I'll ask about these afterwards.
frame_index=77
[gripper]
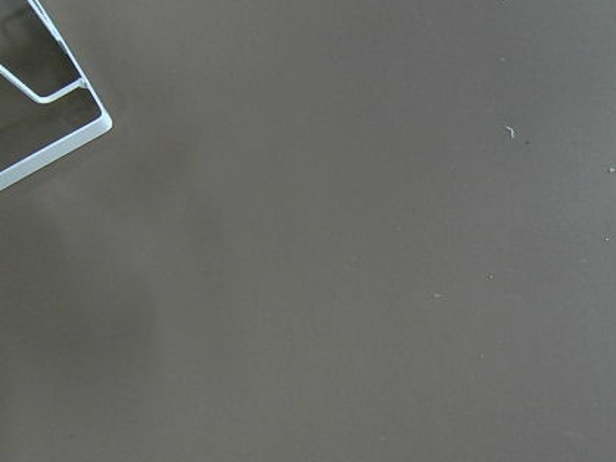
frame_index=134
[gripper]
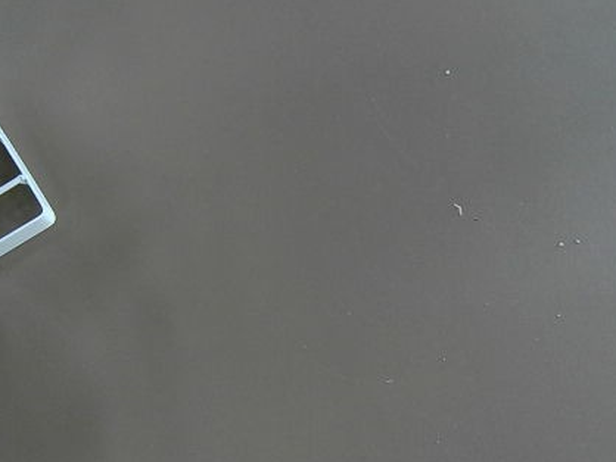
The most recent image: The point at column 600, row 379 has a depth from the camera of 35.3 cm.
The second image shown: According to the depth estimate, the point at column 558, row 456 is 34.2 cm from the camera.
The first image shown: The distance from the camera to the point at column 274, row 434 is 34.6 cm.
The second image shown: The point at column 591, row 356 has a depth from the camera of 35.6 cm.
